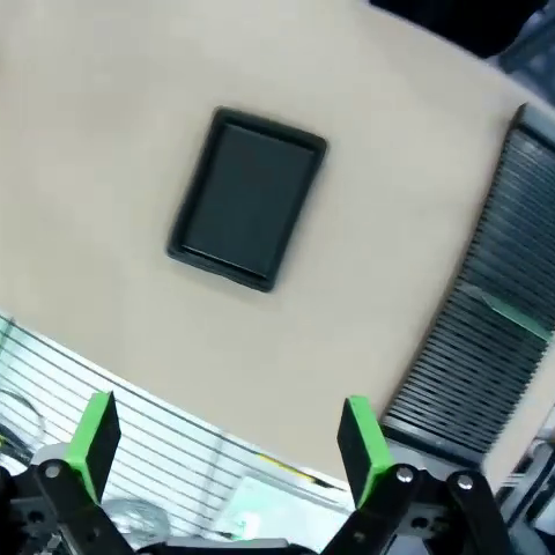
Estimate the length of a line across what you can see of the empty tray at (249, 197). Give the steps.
Real size ≈ 19.0 cm
Edges: (217, 273), (274, 121)
Apparent size = √((274 − 217)² + (273 − 121)²) = 162 px
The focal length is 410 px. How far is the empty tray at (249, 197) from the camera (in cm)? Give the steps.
Depth = focal length × real size ÷ apparent size = 410 × 19.0 ÷ 162 = 48.1 cm
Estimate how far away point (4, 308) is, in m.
0.569
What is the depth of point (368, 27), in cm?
43.8
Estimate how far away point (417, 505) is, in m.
0.085
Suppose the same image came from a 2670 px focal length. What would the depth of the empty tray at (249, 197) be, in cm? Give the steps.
Depth = focal length × real size ÷ apparent size = 2670 × 19.0 ÷ 162 = 313.1 cm
